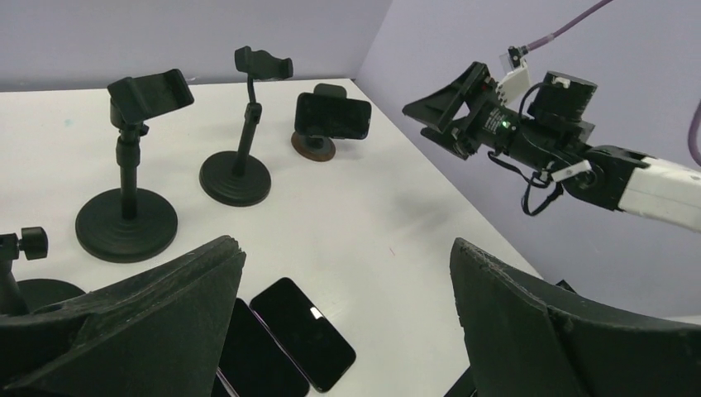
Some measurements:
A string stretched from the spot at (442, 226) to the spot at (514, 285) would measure 661 mm.
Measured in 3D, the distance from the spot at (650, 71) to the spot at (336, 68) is 666 mm.
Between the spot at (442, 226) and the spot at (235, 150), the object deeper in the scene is the spot at (442, 226).
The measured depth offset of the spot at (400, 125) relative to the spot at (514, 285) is 869 mm.
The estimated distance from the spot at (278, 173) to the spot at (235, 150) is 85 mm.
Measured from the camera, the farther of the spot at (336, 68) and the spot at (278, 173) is the spot at (336, 68).
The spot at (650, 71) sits 590 mm from the camera.
